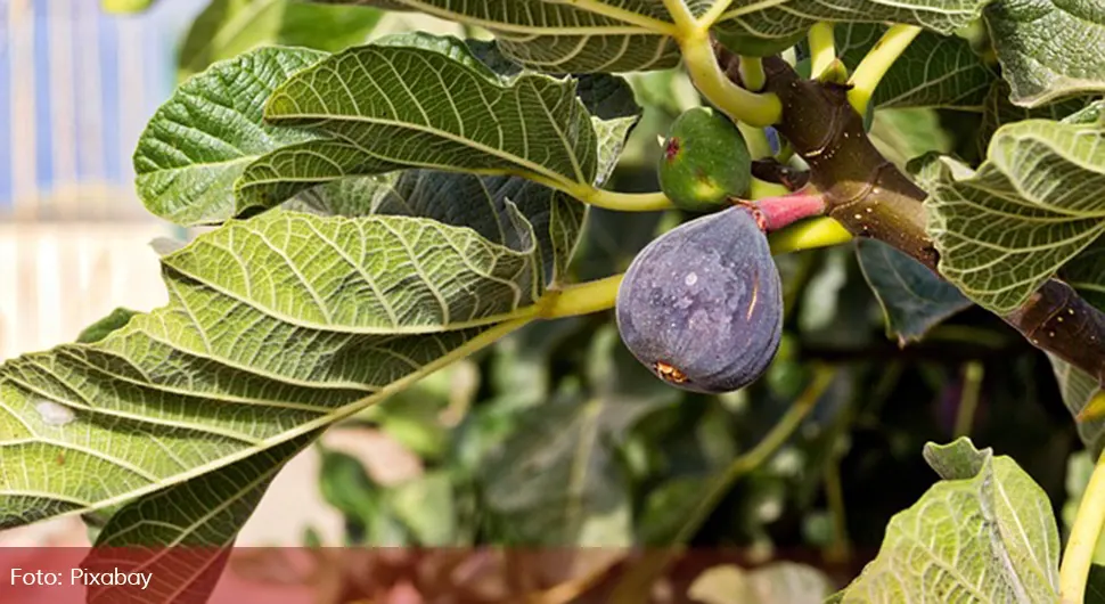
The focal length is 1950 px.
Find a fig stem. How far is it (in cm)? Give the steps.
Location: (611, 284)
Edges: (526, 316), (843, 227)
Apparent span = sqrt((843 - 526)^2 + (316 - 227)^2) = 329 px
Actual span ≈ 10.4 cm
Distance from the camera = focal length * actual span / apparent span = 1950 * 10.4 / 329 = 61.6 cm
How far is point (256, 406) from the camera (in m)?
0.621
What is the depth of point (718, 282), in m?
0.534
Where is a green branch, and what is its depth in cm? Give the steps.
Location: (722, 83)
Edges: (677, 38), (770, 124)
Apparent span = sqrt((770 - 677)^2 + (124 - 38)^2) = 127 px
Actual span ≈ 3.6 cm
Distance from the camera = focal length * actual span / apparent span = 1950 * 3.6 / 127 = 55.3 cm
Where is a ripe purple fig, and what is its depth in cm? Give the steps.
Location: (705, 303)
Edges: (680, 385), (735, 205)
Apparent span = sqrt((735 - 680)^2 + (385 - 205)^2) = 188 px
Actual span ≈ 5.2 cm
Distance from the camera = focal length * actual span / apparent span = 1950 * 5.2 / 188 = 53.9 cm
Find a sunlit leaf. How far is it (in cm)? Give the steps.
Location: (425, 120)
Edges: (268, 120), (623, 133)
Apparent span = sqrt((623 - 268)^2 + (133 - 120)^2) = 355 px
Actual span ≈ 10.3 cm
Distance from the camera = focal length * actual span / apparent span = 1950 * 10.3 / 355 = 56.6 cm
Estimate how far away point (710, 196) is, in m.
0.567
